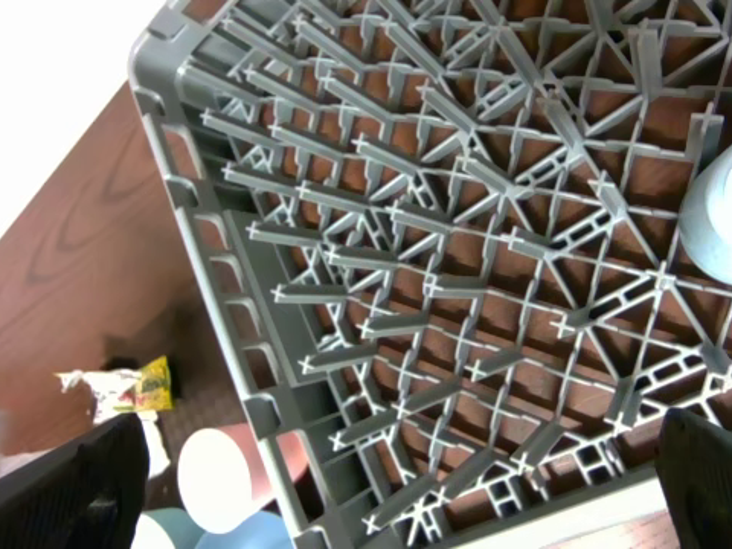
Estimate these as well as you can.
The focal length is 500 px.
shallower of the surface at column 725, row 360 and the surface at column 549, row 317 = the surface at column 725, row 360
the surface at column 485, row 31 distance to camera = 35.2 centimetres
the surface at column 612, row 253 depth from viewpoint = 30.4 centimetres
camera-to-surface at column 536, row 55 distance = 33.3 centimetres
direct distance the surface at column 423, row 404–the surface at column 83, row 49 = 53.4 centimetres
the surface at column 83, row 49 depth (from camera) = 56.4 centimetres
